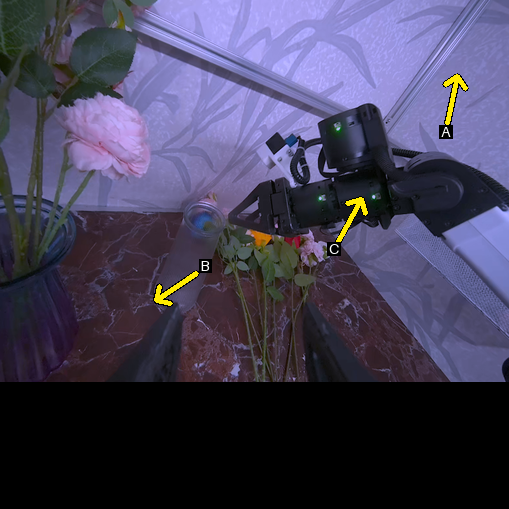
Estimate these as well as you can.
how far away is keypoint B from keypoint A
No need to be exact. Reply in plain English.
Measured in 3D, the distance from keypoint A to keypoint B is 95 centimeters.
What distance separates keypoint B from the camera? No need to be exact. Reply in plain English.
Looking through the camera, keypoint B is about 40 centimeters away.
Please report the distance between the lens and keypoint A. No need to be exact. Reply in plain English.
The camera is separated from keypoint A by 66 centimeters.
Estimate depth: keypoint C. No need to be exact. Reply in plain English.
From where the picture was taken, keypoint C is about 27 centimeters away.
